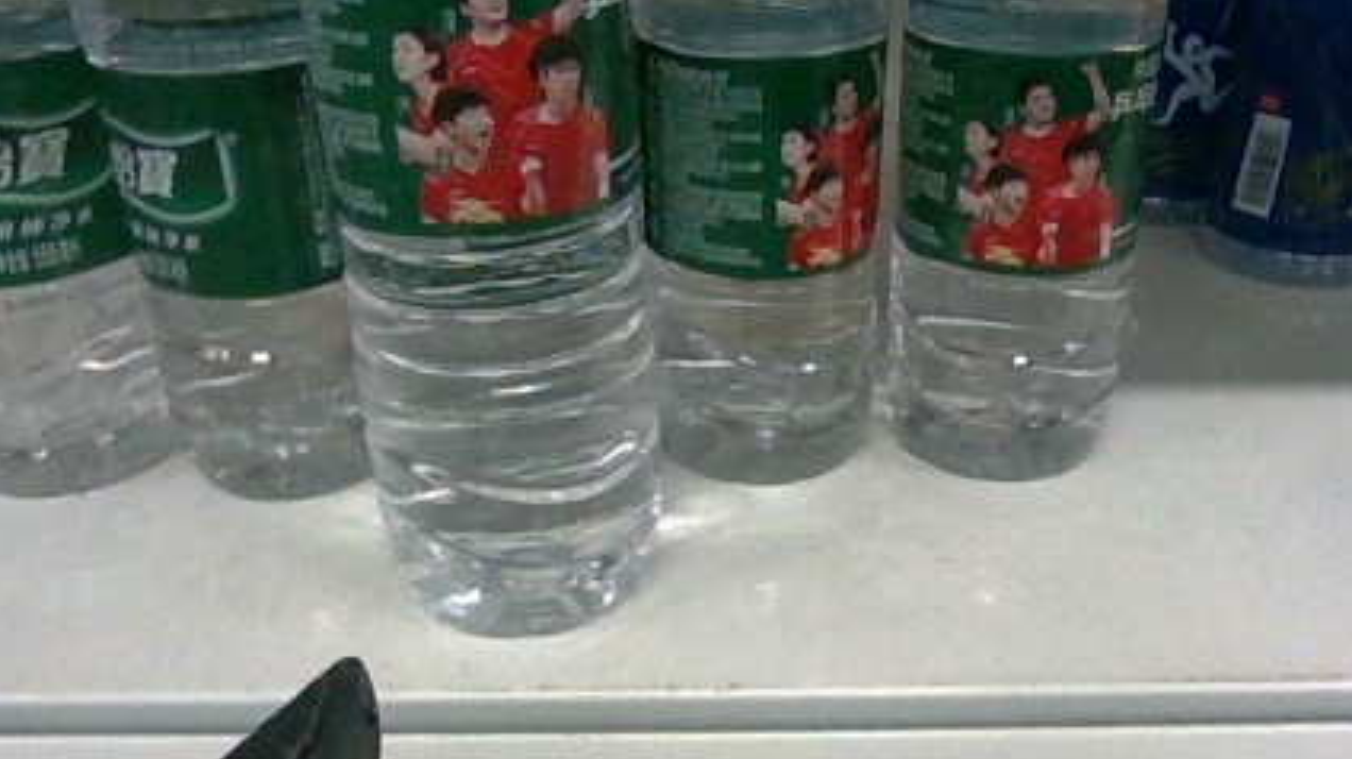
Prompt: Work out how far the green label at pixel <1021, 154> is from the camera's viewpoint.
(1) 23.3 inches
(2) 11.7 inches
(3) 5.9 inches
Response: (2) 11.7 inches

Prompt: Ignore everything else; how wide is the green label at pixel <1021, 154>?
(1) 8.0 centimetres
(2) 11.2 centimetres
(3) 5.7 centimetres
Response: (3) 5.7 centimetres

